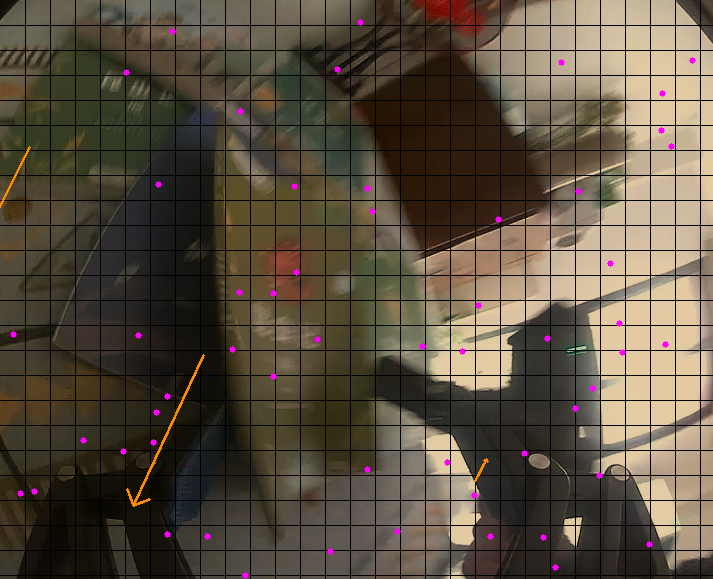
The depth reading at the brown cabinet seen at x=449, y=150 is 49 centimeters.
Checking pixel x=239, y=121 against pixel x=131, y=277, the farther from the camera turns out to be pixel x=239, y=121.
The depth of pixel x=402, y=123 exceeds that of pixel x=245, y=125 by 33 centimeters.
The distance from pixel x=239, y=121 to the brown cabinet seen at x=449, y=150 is 40 centimeters.
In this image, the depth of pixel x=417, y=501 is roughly 27 centimeters.
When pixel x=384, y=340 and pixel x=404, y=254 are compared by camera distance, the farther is pixel x=404, y=254.
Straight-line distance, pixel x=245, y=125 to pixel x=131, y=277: 15 centimeters.
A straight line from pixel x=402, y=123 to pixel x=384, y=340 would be 44 centimeters long.
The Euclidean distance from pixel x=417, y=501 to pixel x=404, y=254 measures 32 centimeters.
